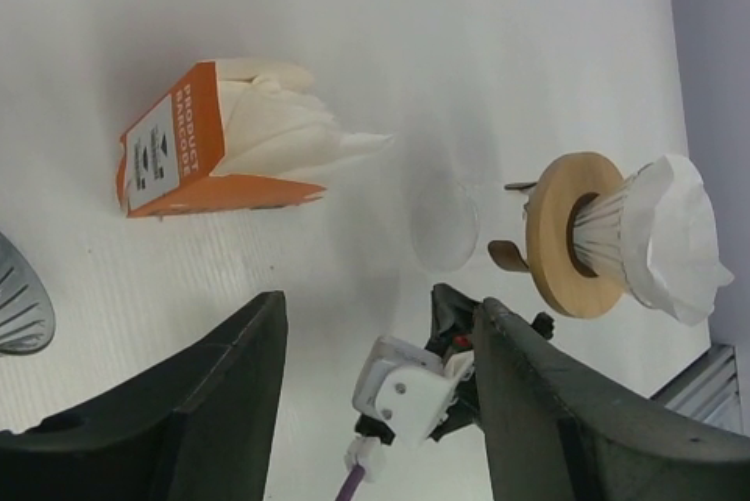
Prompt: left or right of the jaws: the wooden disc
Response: Right

